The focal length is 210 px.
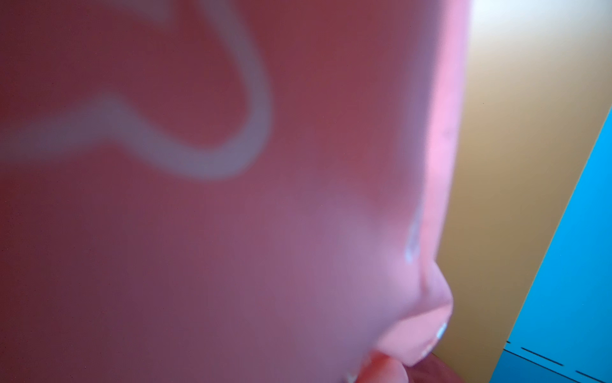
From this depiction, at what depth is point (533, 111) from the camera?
0.210 meters

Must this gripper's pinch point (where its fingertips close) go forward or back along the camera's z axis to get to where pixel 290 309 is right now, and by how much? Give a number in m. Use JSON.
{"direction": "back", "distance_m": 0.017}

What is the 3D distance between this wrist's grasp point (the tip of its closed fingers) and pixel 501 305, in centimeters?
30.3

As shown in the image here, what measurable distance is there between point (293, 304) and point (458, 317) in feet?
1.037

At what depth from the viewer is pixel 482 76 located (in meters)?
0.224

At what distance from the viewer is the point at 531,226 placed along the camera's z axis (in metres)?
0.228

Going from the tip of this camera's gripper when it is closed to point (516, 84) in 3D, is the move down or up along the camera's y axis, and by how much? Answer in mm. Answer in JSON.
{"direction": "up", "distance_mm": 144}

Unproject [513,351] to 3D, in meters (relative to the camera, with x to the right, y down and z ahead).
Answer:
(0.257, 0.188, 0.258)

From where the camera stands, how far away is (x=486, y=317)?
10.44 inches

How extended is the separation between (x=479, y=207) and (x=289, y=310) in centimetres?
27.2

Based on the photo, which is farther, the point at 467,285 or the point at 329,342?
the point at 467,285

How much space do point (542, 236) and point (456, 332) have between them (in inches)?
6.00

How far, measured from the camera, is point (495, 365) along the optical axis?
10.61 inches

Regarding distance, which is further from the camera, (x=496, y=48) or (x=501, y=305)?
(x=501, y=305)

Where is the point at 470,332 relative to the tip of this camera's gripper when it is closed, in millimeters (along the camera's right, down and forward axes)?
(223, 127, 182)

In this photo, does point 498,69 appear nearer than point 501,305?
Yes

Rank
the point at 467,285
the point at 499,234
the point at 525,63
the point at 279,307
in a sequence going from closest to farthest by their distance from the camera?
the point at 279,307 < the point at 525,63 < the point at 499,234 < the point at 467,285

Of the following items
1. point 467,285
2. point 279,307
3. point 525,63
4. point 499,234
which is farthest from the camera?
point 467,285

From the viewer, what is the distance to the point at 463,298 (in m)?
0.274

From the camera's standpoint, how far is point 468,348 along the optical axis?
281 mm

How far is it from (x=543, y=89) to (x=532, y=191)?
0.093 m

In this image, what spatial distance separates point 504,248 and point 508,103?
149 millimetres

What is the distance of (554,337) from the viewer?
0.237 m

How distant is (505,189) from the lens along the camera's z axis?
0.233m

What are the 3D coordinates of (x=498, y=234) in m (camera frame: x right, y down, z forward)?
(0.227, 0.053, 0.243)

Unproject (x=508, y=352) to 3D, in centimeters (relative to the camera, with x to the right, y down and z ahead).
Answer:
(25.5, 19.0, 26.1)

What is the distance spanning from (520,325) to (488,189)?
15.6 centimetres
